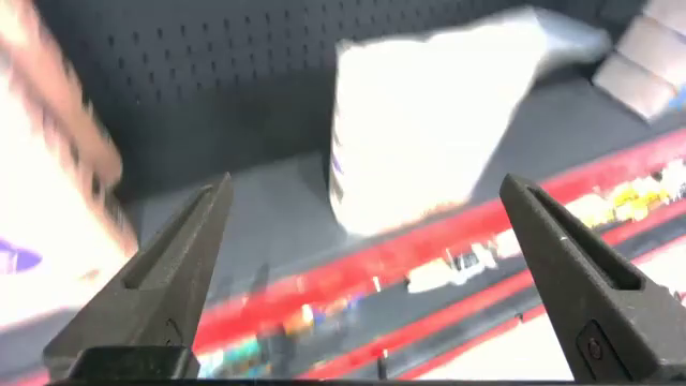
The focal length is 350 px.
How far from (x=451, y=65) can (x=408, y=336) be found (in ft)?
1.960

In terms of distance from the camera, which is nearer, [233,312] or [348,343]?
[233,312]

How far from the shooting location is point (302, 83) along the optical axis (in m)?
0.507

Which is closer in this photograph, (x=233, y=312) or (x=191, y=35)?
(x=233, y=312)

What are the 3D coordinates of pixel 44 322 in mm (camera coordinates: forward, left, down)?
(281, 243, 102)

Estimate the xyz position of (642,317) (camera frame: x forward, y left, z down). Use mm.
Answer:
(71, -60, 25)

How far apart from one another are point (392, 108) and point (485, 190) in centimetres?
20.0

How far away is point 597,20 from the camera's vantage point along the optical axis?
2.178 ft

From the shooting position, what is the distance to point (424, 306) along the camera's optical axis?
0.733m

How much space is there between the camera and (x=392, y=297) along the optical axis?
29.16 inches

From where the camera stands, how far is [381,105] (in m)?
0.238

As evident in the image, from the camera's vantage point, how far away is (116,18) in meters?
0.381

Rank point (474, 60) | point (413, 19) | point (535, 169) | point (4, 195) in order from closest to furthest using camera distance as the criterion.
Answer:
point (4, 195), point (474, 60), point (535, 169), point (413, 19)

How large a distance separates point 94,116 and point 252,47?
0.681 feet

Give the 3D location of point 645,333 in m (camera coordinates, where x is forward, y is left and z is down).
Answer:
(0.067, -0.058, 0.026)

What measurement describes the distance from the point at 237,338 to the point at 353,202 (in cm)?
16.1

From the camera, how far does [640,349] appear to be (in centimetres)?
6.7

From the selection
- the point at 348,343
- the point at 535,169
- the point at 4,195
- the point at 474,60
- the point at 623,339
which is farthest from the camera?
the point at 348,343

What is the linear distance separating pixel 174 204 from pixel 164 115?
0.515 ft

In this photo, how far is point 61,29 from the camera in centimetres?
36.9

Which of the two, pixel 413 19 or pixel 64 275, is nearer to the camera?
pixel 64 275

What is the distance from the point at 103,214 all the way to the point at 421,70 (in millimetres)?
262

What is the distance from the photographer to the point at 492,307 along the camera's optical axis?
800mm
